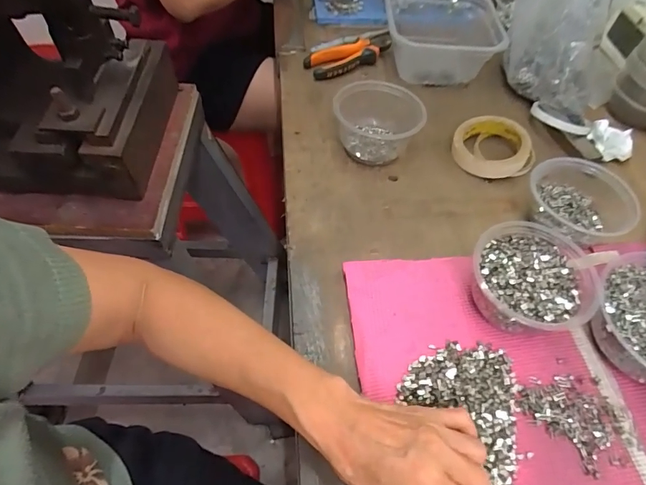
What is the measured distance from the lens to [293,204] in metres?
0.504

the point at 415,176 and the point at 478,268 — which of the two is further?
the point at 415,176

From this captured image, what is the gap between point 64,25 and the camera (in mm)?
459

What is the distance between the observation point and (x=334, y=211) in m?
0.500

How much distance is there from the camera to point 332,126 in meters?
0.577

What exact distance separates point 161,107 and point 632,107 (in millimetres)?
704

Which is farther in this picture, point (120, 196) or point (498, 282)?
point (120, 196)

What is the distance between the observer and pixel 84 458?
40.8 cm

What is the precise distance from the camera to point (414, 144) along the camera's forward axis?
57.3cm

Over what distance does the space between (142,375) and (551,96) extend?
98.8 cm

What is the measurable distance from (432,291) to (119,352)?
2.763ft

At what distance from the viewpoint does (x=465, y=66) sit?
2.024ft

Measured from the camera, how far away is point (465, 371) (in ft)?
1.213

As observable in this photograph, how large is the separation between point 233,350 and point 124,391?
69.0 cm

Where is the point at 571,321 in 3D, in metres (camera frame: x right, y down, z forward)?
(0.217, 0.069, 0.350)

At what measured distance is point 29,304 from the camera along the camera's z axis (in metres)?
0.263

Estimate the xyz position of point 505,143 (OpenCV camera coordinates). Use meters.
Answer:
(0.250, -0.134, 0.563)

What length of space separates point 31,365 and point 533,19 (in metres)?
0.739

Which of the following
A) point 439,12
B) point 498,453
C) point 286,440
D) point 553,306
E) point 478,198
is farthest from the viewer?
point 286,440

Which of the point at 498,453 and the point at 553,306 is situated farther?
the point at 553,306

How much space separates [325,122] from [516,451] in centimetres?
45.3

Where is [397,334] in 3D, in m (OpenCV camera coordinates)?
(0.073, 0.090, 0.400)

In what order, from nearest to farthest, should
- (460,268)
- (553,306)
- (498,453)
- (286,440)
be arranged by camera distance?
(498,453)
(553,306)
(460,268)
(286,440)
